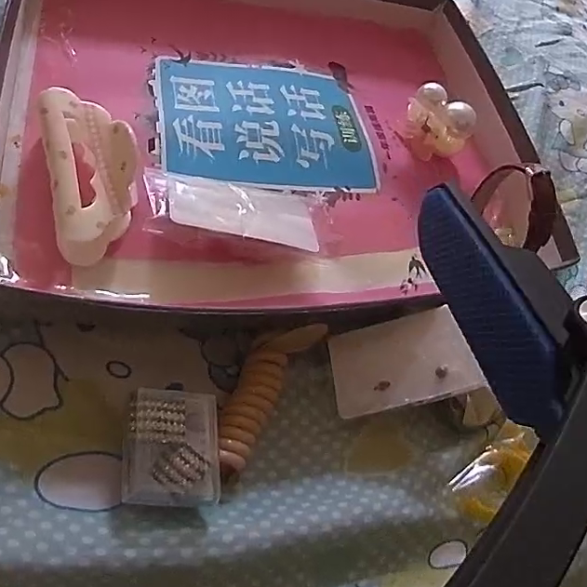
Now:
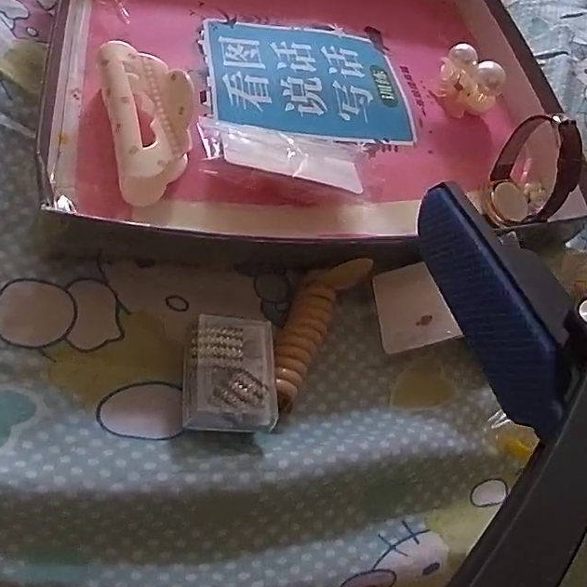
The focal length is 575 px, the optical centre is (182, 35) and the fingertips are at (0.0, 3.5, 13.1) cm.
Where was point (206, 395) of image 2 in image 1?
[146, 470]
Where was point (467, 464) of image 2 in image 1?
[424, 529]
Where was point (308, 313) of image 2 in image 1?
[257, 381]
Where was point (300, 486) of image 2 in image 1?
[246, 560]
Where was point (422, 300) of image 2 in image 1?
[381, 363]
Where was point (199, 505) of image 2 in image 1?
[140, 578]
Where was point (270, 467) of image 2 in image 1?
[213, 542]
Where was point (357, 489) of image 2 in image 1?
[306, 559]
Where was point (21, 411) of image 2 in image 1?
out of view
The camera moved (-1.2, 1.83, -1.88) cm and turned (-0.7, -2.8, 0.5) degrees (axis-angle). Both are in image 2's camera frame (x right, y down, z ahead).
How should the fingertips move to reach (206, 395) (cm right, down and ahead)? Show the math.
Same point in image 1: (146, 470)
Lens distortion: too large to triangulate
Estimated depth ≈ 16.9 cm
Right of the camera ≈ 0.8 cm
Down from the camera ≈ 12.4 cm
Offset = (right, down, depth) - fingertips = (0.8, 12.4, 16.9) - (0.0, 3.5, 13.1) = (0.8, 8.9, 3.8) cm
Between the fingers? no
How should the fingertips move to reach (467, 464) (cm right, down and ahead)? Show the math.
Same point in image 1: (424, 529)
Lens distortion: too large to triangulate
Estimated depth ≈ 17.0 cm
Right of the camera ≈ 12.1 cm
Down from the camera ≈ 18.3 cm
Offset = (right, down, depth) - fingertips = (12.1, 18.3, 17.0) - (0.0, 3.5, 13.1) = (12.1, 14.8, 3.9) cm
Between the fingers? no
